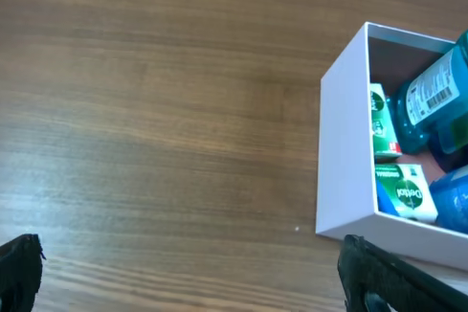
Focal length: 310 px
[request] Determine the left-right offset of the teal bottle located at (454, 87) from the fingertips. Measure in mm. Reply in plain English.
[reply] Relative to the jaws, the side-to-side position of the teal bottle located at (454, 87) is 227 millimetres to the right.
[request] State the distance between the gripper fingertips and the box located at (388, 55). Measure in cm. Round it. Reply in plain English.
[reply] Straight-line range from the fingertips to the box located at (388, 55): 33 centimetres.
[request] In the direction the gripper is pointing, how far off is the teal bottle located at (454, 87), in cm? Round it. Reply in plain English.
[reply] The along-axis distance from the fingertips to the teal bottle located at (454, 87) works out to 19 centimetres.
